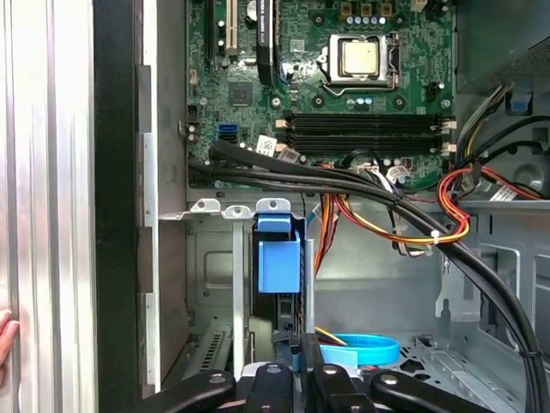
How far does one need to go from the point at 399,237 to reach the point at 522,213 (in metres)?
0.084

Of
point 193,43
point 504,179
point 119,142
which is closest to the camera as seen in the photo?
point 119,142

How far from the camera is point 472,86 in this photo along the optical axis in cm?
30.8

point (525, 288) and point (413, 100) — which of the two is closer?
point (525, 288)

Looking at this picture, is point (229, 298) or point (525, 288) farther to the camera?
point (229, 298)

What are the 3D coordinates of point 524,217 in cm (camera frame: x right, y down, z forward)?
(16.8, 0.4, 22.7)

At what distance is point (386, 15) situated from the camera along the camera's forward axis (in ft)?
1.016

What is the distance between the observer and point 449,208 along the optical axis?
0.273 m

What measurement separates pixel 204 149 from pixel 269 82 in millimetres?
84

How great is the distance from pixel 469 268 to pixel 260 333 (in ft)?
0.497

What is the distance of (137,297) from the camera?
6.20 inches

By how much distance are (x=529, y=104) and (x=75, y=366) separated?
0.509 metres

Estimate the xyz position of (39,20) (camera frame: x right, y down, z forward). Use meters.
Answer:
(-0.227, -0.183, 0.323)

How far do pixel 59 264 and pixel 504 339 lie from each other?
42.9 centimetres

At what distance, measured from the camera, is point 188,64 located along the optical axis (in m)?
0.309

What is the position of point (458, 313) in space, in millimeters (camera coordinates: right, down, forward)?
(150, 84, 276)

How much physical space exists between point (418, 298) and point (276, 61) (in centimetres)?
25.8

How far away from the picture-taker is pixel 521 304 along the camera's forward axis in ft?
0.747

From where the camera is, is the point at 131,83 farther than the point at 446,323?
No

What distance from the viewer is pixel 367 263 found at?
333mm

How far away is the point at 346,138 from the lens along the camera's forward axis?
1.008 ft

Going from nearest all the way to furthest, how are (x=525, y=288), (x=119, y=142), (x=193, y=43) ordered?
(x=119, y=142)
(x=525, y=288)
(x=193, y=43)

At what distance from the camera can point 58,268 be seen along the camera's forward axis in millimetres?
328
